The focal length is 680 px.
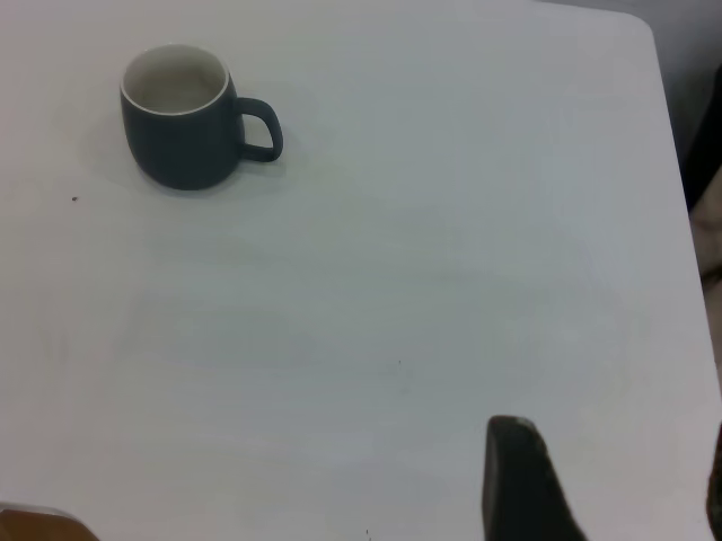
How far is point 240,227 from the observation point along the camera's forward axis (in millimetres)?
562

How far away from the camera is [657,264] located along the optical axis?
56.3cm

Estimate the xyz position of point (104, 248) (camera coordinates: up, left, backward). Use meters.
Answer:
(0.022, 0.197, -0.544)

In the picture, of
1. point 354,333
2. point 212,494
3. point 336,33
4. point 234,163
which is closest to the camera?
point 212,494

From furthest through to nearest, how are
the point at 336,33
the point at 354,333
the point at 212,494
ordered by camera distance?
the point at 336,33, the point at 354,333, the point at 212,494

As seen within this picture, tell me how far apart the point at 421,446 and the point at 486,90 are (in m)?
0.354

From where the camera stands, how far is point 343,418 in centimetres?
48.3

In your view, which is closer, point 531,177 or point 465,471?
point 465,471

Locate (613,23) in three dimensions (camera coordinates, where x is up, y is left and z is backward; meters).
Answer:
(0.262, -0.266, -0.714)

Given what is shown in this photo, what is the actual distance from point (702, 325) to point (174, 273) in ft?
1.349

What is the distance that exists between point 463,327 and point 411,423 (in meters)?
0.088

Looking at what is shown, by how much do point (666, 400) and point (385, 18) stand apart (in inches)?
17.68

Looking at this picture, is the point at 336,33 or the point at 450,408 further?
the point at 336,33

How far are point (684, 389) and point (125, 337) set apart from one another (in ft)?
1.348

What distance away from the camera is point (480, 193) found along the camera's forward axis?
1.943 feet

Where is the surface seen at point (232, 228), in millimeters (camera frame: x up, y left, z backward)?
(39, 100, -561)

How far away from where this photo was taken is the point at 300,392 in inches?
19.34

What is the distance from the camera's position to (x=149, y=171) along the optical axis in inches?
22.47

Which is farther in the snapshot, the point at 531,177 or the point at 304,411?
the point at 531,177

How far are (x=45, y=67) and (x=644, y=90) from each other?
566 millimetres

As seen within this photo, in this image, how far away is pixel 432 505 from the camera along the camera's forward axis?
45.6 cm

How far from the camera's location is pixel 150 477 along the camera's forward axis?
45.6cm

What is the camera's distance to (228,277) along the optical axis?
53.7 cm
